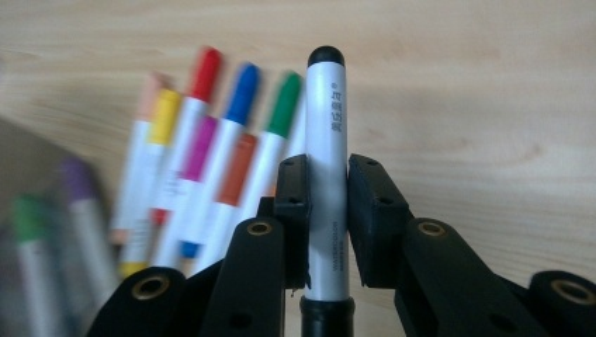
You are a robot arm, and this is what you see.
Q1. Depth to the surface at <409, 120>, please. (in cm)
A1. 18.0 cm or so.

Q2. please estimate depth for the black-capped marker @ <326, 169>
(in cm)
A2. Estimated at 10.0 cm.

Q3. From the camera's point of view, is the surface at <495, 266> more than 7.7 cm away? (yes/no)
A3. Yes

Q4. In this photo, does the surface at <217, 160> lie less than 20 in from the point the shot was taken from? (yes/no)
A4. Yes

